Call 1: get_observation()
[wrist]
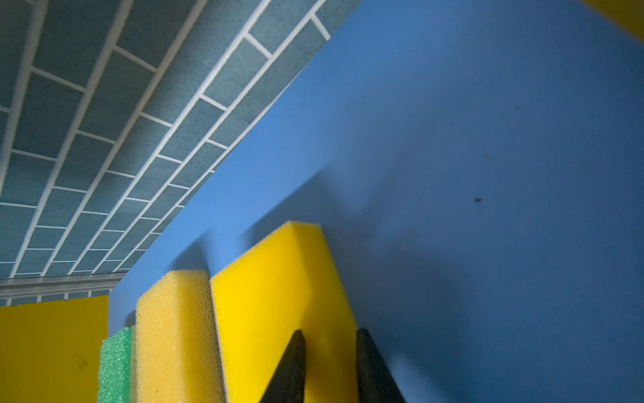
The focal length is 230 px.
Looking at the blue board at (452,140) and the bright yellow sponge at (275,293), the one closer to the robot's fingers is the bright yellow sponge.
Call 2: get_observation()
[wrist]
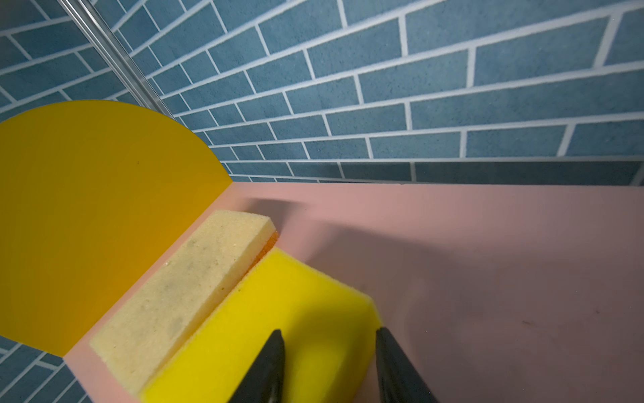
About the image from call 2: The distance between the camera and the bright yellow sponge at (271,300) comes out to 4.1 in.
